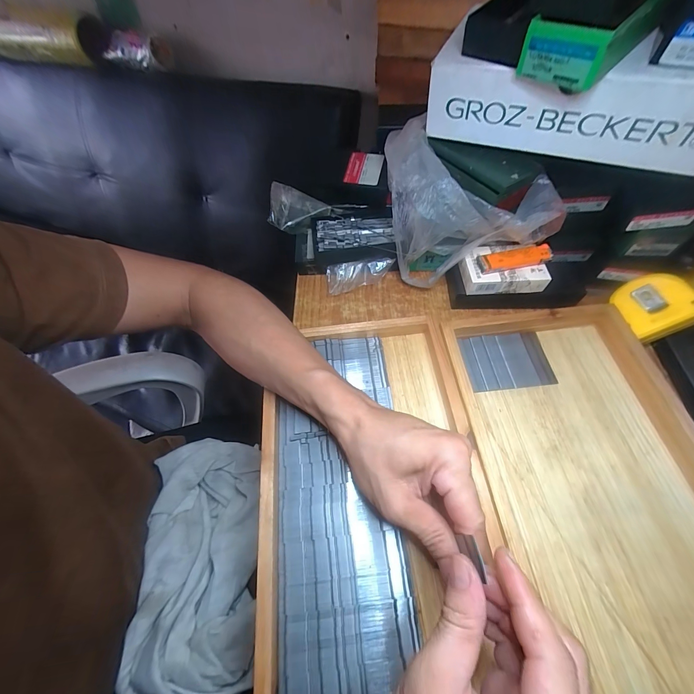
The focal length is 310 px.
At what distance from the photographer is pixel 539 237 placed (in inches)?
13.43

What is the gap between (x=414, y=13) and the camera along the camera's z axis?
0.378m

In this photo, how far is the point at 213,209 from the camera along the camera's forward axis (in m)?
0.862

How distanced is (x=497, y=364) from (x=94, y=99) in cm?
120.3

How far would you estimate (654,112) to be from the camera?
24.8 cm

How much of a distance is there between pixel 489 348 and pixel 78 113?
4.067 ft

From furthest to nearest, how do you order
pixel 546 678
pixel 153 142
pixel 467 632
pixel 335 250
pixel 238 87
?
pixel 153 142 > pixel 238 87 > pixel 335 250 > pixel 467 632 > pixel 546 678

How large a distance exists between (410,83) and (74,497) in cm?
61.9

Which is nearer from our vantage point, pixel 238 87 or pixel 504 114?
pixel 504 114

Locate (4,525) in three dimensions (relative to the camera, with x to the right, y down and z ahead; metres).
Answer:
(-0.218, 0.114, 0.197)

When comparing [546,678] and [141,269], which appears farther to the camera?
[141,269]

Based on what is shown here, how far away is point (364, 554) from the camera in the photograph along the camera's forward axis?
0.864 ft

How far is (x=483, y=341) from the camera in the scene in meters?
0.365

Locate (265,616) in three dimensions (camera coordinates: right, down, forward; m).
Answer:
(-0.061, 0.201, 0.231)

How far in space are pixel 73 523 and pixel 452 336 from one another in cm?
37.8

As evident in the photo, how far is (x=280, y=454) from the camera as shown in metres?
0.304

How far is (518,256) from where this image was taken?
0.349 meters

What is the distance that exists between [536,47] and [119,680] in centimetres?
66.2

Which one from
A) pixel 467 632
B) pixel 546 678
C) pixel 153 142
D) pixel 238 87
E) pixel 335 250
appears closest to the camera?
pixel 546 678

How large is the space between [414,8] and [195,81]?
2.018ft

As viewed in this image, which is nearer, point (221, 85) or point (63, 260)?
point (63, 260)

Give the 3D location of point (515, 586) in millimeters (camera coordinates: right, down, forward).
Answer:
(87, 124, 161)

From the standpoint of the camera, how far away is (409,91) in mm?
452
